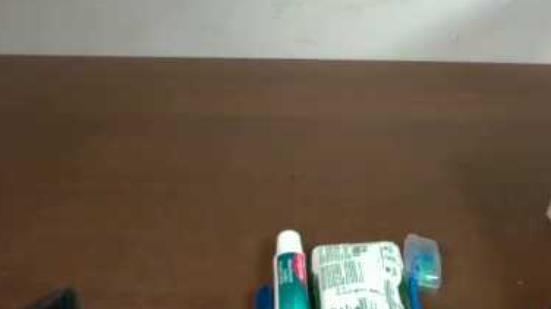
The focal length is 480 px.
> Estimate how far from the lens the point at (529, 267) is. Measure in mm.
Close to 312 millimetres.
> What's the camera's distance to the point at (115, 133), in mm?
Depth: 484 millimetres.
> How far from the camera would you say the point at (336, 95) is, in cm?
I'd estimate 53.5 centimetres.
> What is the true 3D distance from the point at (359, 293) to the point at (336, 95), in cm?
Best guess: 31.0 centimetres.
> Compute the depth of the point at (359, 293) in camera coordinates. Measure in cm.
26.2 centimetres from the camera.
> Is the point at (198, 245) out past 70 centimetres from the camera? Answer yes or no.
No
